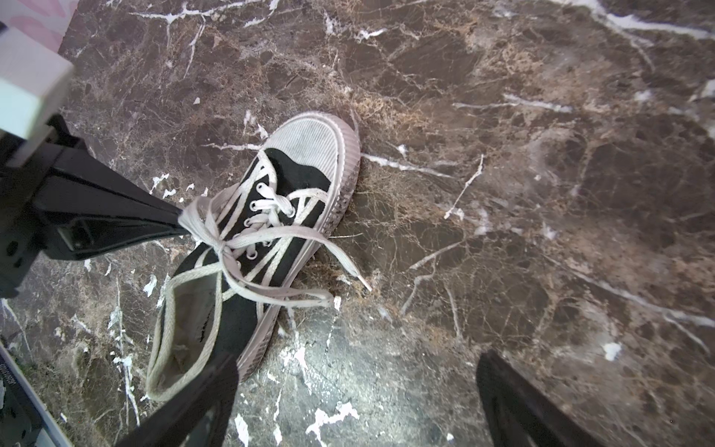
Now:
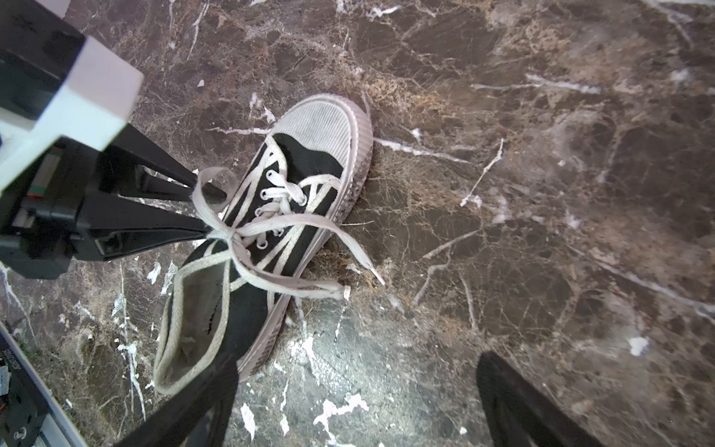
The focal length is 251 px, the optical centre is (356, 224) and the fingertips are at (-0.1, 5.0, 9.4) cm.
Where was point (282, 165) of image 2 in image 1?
[272, 178]
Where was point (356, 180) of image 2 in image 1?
[343, 193]
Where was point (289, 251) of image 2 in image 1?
[278, 262]
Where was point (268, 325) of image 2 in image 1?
[258, 332]
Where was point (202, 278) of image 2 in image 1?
[194, 287]
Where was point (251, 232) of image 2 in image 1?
[240, 244]
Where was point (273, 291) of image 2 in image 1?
[261, 302]
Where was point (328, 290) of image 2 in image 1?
[319, 301]
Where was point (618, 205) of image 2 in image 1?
[590, 217]
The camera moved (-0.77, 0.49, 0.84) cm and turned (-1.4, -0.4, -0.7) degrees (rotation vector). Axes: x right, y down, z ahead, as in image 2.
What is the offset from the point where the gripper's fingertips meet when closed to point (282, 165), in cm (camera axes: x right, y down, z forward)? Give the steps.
In image 1: (272, 178)
Lens distortion: small
Corrected for the turn = (272, 178) rotated by (1.4, 0.4, 0.7) degrees = (274, 171)
Parallax in x = 274 - 282 = -8 px, too small to triangulate
Depth ≈ 20.1 cm
Right of the camera ≈ -6.0 cm
Down from the camera ≈ -4.4 cm
Offset = (right, down, depth) - fingertips = (-6.0, -4.4, 20.1) - (-0.1, 5.0, 9.4) = (-5.9, -9.4, 10.7) cm
If I closed now, would that point be between the fingertips? no
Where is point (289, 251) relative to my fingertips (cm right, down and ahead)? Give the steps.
In image 1: (278, 262)
Lens distortion: small
Corrected for the turn = (278, 262) rotated by (1.4, 0.4, 0.7) degrees = (280, 255)
Parallax in x = 280 - 289 = -9 px, too small to triangulate
Depth ≈ 18.1 cm
Right of the camera ≈ -4.8 cm
Down from the camera ≈ 1.8 cm
Offset = (right, down, depth) - fingertips = (-4.8, 1.8, 18.1) - (-0.1, 5.0, 9.4) = (-4.7, -3.2, 8.7) cm
If I closed now, would that point be between the fingertips? no
